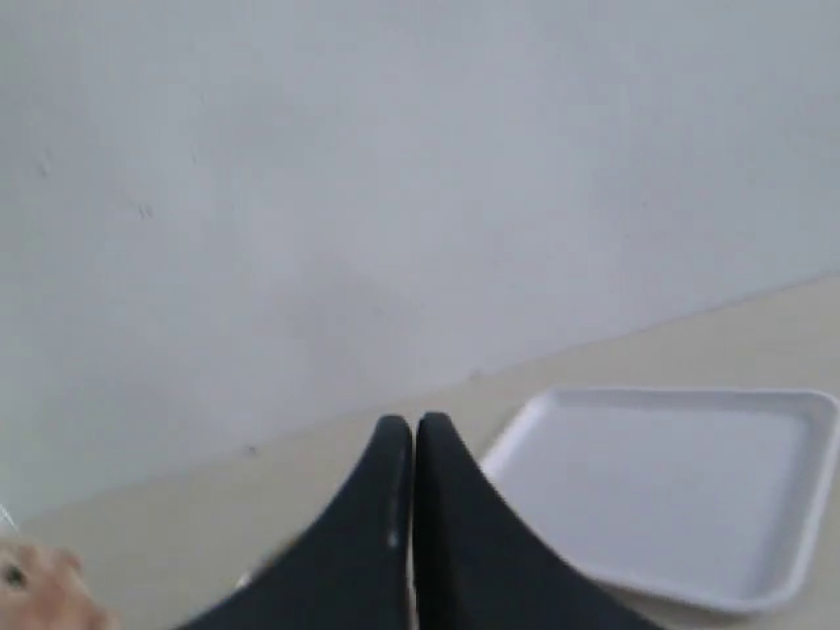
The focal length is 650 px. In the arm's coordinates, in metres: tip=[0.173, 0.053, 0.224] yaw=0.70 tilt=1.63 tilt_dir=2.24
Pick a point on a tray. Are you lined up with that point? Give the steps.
Tray: at (671, 484)
Spot straight below the gripper: below the picture
Gap right in the picture ≈ 0.076 m
Gap up in the picture ≈ 0.293 m
Picture right, in the arm's axes = (cos(yaw), sin(yaw)) = (cos(0.70), sin(0.70)) = (0.765, 0.644)
Picture up, in the arm's axes = (-sin(yaw), cos(yaw)) = (-0.644, 0.765)
Move = gap right × picture right + gap up × picture up = 0.076 × (0.765, 0.644) + 0.293 × (-0.644, 0.765) = (-0.131, 0.273) m
New position = tip + move = (0.173, 0.053) + (-0.131, 0.273) = (0.042, 0.326) m
Distance to move = √((-0.131)² + 0.273²) = 0.303 m
Lined up (within 0.02 m)? 0.303 ≥ 0.02, so no
